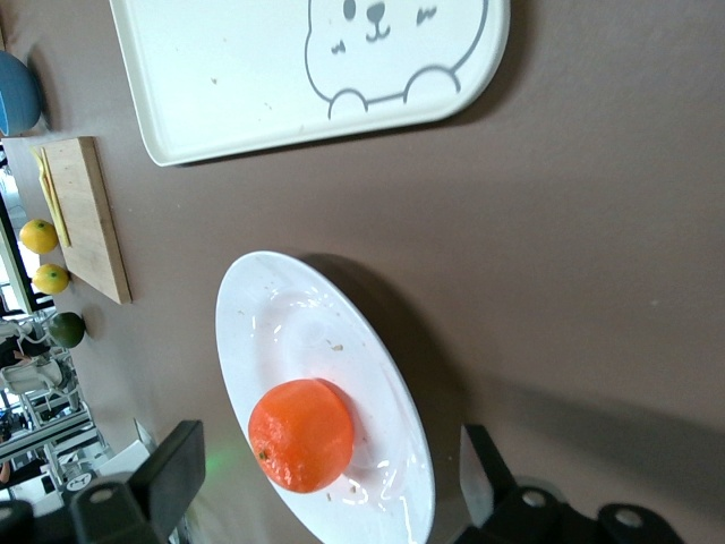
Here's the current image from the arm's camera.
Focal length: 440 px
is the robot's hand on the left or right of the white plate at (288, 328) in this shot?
right

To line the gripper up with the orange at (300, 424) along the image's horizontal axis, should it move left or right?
left

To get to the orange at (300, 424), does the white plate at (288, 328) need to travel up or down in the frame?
down

